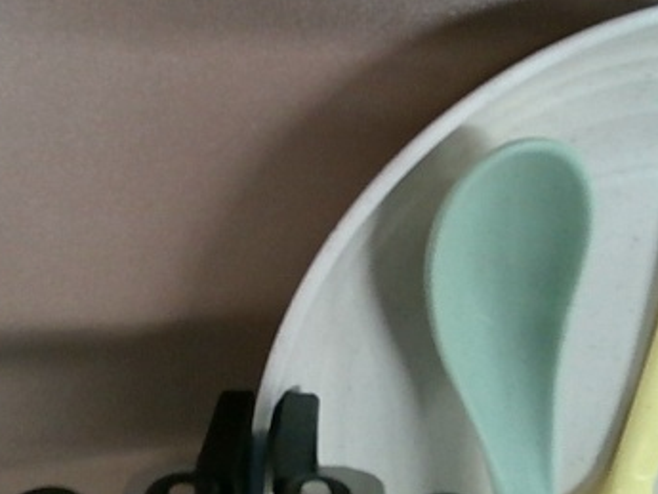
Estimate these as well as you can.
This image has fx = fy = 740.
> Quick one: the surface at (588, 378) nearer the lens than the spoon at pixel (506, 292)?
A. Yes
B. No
B
